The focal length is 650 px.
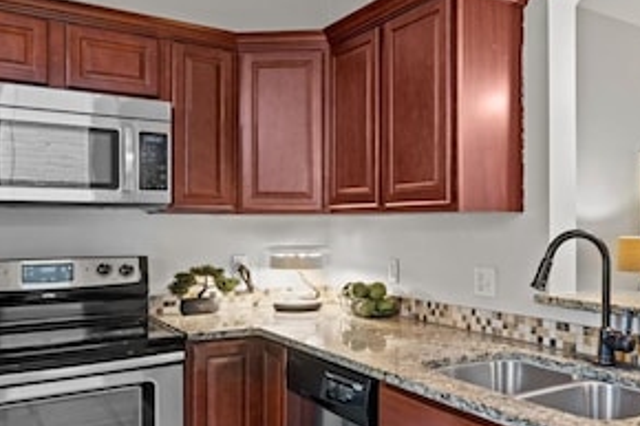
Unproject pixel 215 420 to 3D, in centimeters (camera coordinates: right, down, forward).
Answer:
(-39, 82, 269)

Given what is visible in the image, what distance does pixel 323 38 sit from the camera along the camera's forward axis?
3085mm

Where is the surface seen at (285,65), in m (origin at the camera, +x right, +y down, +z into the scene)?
(-0.13, -0.69, 3.15)

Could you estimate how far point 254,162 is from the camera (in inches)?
125

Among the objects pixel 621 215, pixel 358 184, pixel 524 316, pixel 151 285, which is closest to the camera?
pixel 524 316

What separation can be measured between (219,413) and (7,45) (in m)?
1.61

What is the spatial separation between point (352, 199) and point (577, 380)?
131cm

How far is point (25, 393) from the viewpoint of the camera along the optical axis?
2343mm

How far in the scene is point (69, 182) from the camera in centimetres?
271

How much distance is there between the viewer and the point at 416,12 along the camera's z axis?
7.79ft

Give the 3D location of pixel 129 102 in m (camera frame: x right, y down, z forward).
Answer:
(-0.72, -0.44, 2.82)

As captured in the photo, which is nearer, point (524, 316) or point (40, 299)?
point (524, 316)

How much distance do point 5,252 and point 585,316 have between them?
2.37m

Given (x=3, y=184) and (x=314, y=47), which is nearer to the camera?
(x=3, y=184)

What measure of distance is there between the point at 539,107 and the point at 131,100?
162cm

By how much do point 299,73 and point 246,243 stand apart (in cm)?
94

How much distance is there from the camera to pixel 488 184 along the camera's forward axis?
2232mm

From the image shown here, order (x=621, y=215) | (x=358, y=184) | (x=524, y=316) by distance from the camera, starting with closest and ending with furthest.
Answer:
(x=524, y=316) < (x=358, y=184) < (x=621, y=215)

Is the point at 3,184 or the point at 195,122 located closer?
the point at 3,184

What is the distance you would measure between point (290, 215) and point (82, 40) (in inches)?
48.5

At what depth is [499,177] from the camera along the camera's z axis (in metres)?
2.25

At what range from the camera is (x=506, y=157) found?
89.4 inches

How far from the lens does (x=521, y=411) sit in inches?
55.9
